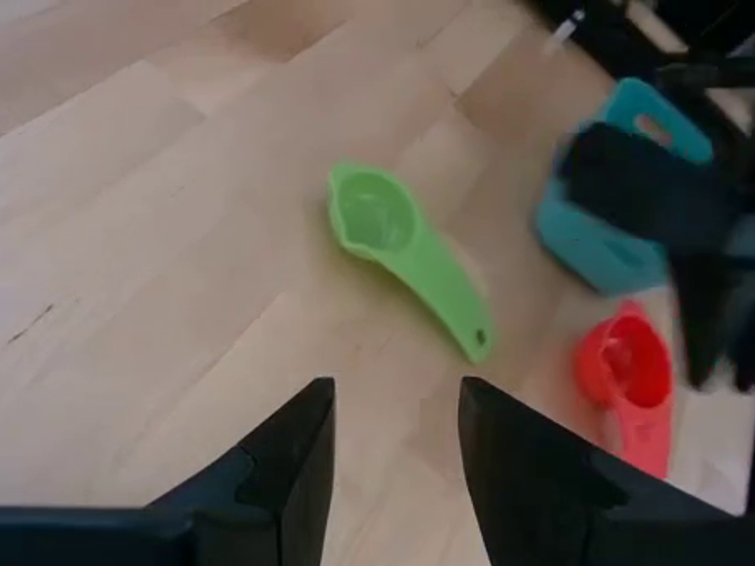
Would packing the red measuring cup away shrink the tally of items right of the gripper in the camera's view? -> Yes.
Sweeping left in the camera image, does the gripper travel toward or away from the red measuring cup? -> Away from.
